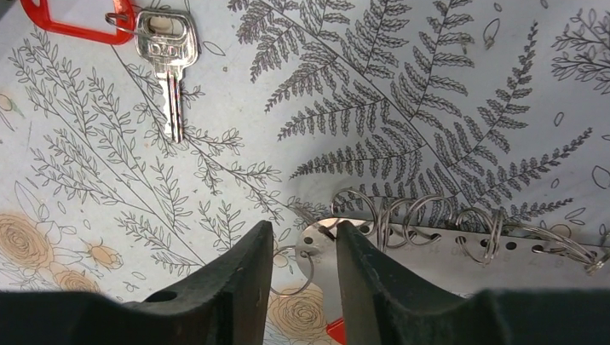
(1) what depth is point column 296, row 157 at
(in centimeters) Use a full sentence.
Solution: Point column 296, row 157 lies at roughly 15.5 centimeters from the camera.
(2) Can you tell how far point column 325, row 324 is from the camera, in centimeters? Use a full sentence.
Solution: The camera sees point column 325, row 324 at a depth of 19.6 centimeters.
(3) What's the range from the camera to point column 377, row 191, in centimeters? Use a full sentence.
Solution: From the viewpoint of this photo, point column 377, row 191 is 15.5 centimeters away.
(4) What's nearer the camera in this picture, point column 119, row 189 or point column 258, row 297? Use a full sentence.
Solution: Depth-wise, of point column 119, row 189 and point column 258, row 297, the nearer is point column 258, row 297.
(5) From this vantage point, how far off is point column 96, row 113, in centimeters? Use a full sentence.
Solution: Point column 96, row 113 lies at roughly 16.5 centimeters from the camera.
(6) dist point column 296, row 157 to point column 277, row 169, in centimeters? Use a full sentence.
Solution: Measured point to point, point column 296, row 157 and point column 277, row 169 are 1.1 centimeters apart.
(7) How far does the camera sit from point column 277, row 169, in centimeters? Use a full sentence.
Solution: In camera coordinates, point column 277, row 169 has a depth of 16.0 centimeters.
